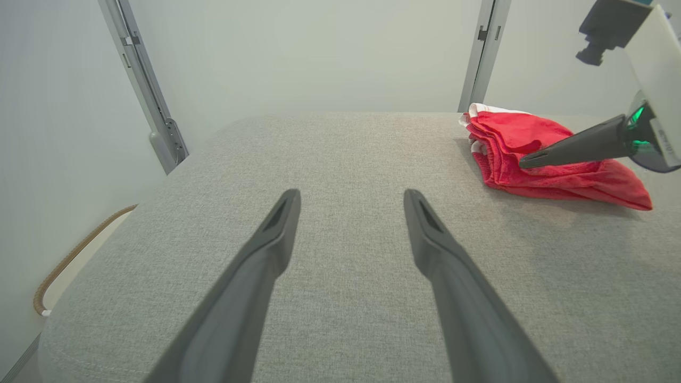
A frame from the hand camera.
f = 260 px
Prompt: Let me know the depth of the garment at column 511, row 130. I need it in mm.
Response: 309

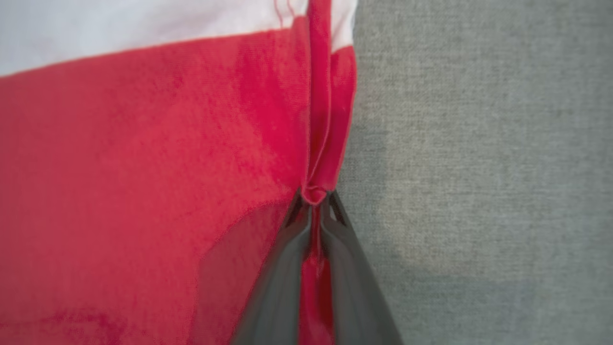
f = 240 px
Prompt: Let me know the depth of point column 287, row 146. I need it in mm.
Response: 89

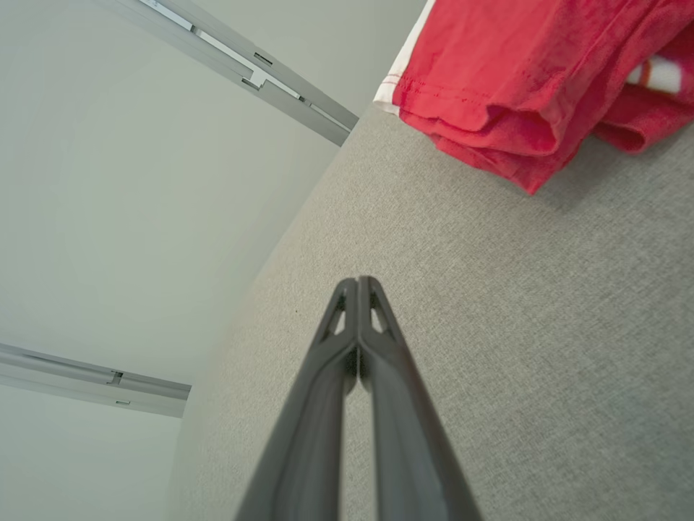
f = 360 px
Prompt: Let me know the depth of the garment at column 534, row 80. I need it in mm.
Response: 126

